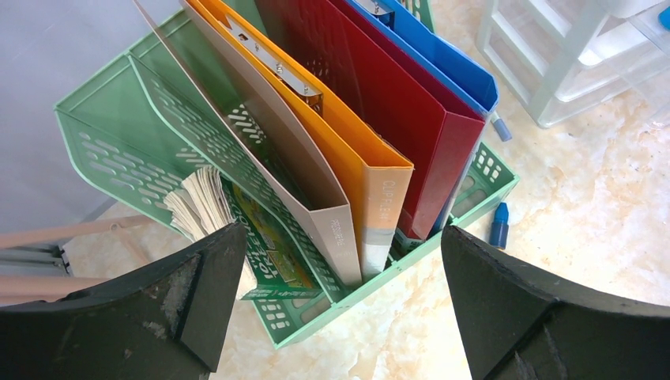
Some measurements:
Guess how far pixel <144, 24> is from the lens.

Roughly 45.1 centimeters

